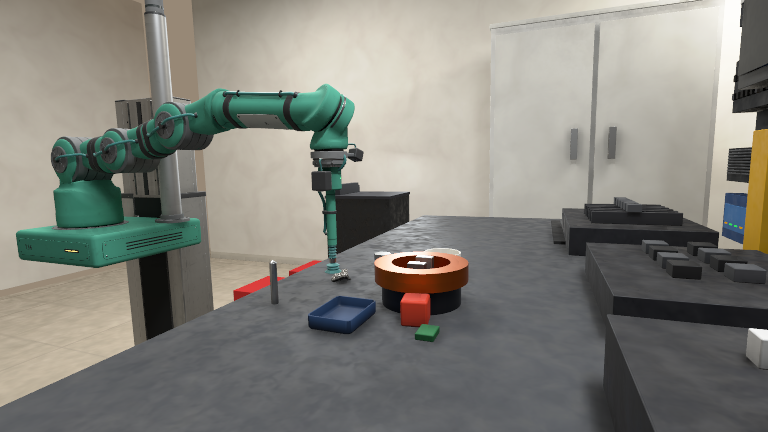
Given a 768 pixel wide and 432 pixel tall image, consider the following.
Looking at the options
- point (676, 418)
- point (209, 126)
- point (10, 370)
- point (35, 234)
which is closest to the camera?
point (676, 418)

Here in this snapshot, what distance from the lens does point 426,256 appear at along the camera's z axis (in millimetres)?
897

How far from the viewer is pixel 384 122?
3791mm

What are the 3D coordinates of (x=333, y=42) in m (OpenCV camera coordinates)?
(-0.481, -1.653, 3.876)

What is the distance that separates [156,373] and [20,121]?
14.756ft

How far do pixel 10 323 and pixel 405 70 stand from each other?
3.57 meters

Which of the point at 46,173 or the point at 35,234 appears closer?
the point at 35,234

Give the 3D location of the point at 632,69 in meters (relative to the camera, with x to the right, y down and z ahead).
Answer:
(1.533, -0.904, 2.509)

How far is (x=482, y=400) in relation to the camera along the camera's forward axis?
51.1 centimetres

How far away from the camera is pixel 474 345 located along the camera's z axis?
66.5 cm

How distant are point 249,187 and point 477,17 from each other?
282.5 cm

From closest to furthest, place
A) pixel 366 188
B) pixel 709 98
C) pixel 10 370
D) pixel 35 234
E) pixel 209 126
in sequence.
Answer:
pixel 209 126
pixel 35 234
pixel 10 370
pixel 709 98
pixel 366 188

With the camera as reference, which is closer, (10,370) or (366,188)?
(10,370)

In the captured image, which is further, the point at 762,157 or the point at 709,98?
the point at 709,98

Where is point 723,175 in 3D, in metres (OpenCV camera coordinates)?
(2.433, -0.290, 2.916)

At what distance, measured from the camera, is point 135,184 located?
1.29 metres

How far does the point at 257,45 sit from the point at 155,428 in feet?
14.26

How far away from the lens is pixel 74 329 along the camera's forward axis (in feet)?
8.88

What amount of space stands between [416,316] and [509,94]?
2.42 metres

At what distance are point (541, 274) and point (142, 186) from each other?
1220 mm

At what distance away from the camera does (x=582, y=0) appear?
309.5cm

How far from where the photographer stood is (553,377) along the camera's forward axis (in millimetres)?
561

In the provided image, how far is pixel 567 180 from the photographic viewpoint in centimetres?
272.0
